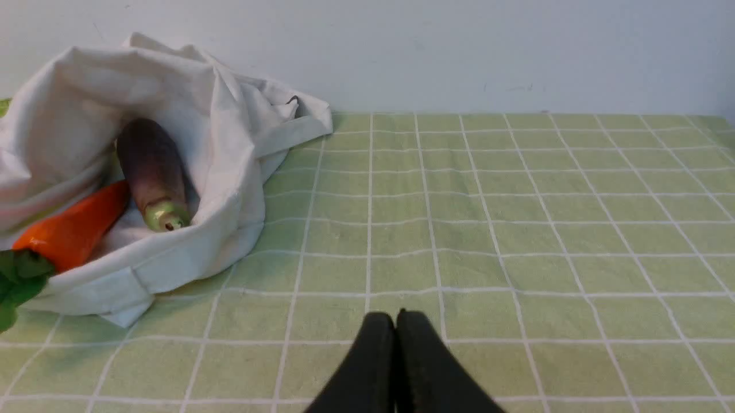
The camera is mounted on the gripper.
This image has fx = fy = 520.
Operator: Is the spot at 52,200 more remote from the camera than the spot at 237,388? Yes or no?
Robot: yes
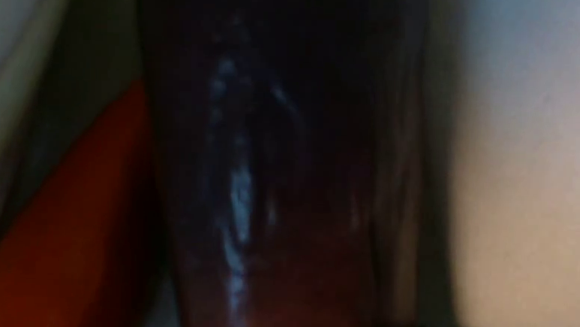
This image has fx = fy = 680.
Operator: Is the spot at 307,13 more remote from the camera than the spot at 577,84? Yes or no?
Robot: no
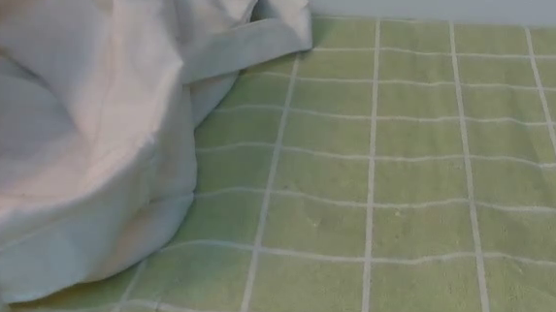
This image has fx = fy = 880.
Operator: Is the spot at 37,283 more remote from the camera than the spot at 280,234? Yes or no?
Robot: no
